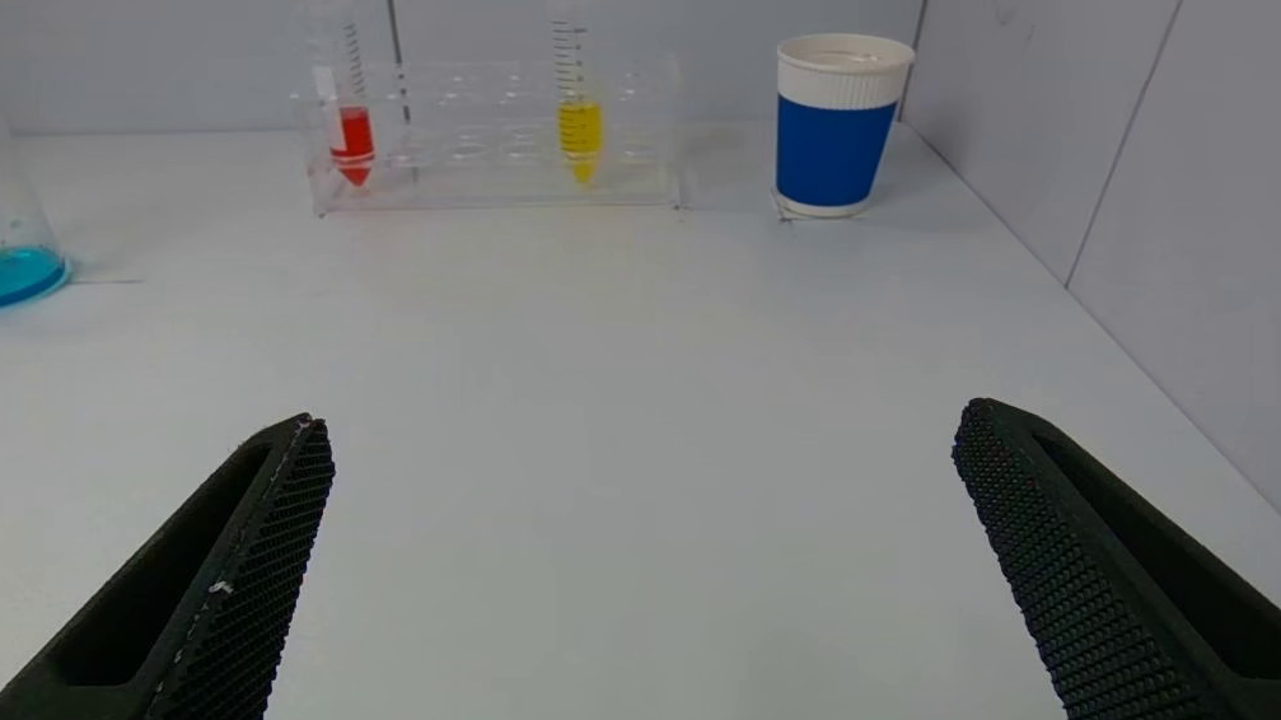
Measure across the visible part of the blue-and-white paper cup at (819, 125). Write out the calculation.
Physical size ≈ 6.3 cm
Edge pixels: (778, 124), (889, 127)
Apparent size = √((889 − 778)² + (127 − 124)²) = 111 px
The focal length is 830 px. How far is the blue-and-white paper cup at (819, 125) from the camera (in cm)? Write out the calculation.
Distance from the camera = focal length × physical size / apparent size = 830 × 6.3 / 111 = 47.1 cm
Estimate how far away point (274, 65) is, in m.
0.642
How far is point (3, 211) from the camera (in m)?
0.429
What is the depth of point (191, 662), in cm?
7.9
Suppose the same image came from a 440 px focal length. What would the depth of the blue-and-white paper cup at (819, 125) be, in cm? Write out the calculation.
Distance from the camera = focal length × physical size / apparent size = 440 × 6.3 / 111 = 25.0 cm
